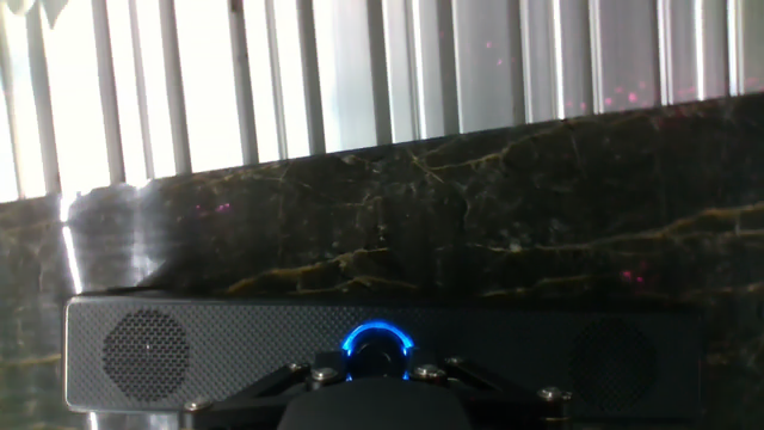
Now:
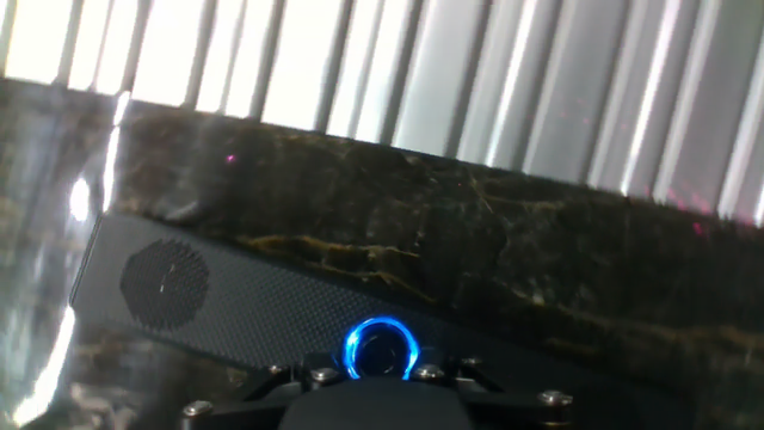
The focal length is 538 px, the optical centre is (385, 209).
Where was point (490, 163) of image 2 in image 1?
[424, 136]
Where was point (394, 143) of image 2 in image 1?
[328, 150]
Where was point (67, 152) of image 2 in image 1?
[18, 269]
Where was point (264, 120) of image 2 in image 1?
[194, 170]
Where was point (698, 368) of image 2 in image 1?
[694, 259]
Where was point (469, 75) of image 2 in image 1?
[374, 58]
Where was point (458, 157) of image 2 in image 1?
[393, 140]
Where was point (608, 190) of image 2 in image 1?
[545, 120]
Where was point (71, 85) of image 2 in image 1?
[0, 204]
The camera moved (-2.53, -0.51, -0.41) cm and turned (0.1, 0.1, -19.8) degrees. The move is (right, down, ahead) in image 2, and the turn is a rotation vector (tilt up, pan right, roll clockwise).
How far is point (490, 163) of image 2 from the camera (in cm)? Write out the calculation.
Same point in image 1: (424, 136)
Lens distortion: small
Corrected for the turn = (424, 136) rotated by (-0.1, -0.1, 19.8) degrees = (445, 154)
Parallax in x = 445 - 490 = -45 px
Pixels from centre = 445 - 385 = 60 px
Depth = (focal length × move right - pixels from centre × move ahead) / parallax = (538 × (-2.53) - 60 × (-0.41)) / (-45) = (-1361.14 - (-24.6)) / (-45) = -1336.54 / (-45) = 29.7 cm
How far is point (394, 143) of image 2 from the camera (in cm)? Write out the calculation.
Same point in image 1: (328, 150)
Lens distortion: small
Corrected for the turn = (328, 150) rotated by (-0.1, -0.1, 19.8) degrees = (350, 135)
Parallax in x = 350 - 394 = -44 px
Pixels from centre = 350 - 385 = -35 px
Depth = (focal length × move right - pixels from centre × move ahead) / parallax = (538 × (-2.53) - (-35) × (-0.41)) / (-44) = (-1361.14 - 14.35) / (-44) = -1375.49 / (-44) = 31.3 cm
